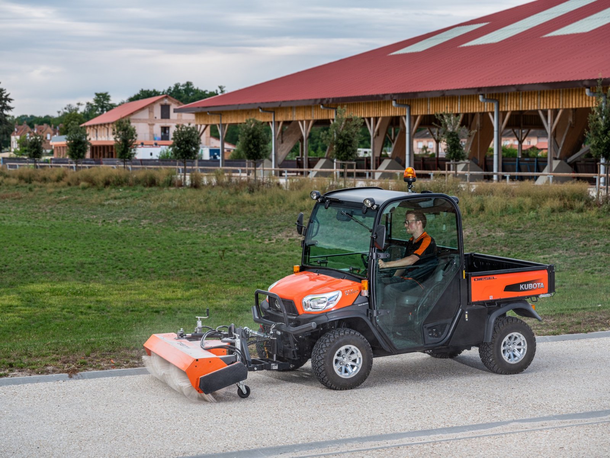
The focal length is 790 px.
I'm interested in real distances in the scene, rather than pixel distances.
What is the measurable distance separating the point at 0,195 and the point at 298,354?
117ft

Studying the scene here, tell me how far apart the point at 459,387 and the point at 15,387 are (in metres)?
4.55

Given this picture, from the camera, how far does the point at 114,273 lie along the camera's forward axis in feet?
59.3

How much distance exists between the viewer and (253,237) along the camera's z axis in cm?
2516

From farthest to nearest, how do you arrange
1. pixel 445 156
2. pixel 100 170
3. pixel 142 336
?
pixel 100 170
pixel 445 156
pixel 142 336

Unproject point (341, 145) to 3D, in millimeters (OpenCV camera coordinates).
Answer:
(1598, -3678, 35125)

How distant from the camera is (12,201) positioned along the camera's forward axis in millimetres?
38000

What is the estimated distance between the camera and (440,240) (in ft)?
28.4

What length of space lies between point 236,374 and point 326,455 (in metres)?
1.57

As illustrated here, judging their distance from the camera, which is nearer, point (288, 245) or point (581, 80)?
point (288, 245)

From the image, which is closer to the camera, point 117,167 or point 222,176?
point 222,176

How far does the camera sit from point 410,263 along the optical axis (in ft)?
27.3

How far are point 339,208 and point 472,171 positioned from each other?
24.6m

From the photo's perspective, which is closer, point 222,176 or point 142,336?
point 142,336

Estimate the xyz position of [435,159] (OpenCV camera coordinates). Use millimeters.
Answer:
(6983, -3689, 42219)

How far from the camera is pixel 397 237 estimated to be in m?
8.77

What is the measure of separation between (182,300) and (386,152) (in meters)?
60.0

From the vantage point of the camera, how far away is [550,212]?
24422mm

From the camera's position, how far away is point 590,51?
106 ft

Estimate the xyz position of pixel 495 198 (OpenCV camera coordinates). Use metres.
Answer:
(6.20, -0.99, 25.80)

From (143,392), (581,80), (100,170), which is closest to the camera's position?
(143,392)

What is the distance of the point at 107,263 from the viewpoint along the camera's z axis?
19.3m

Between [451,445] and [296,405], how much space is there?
1.69m
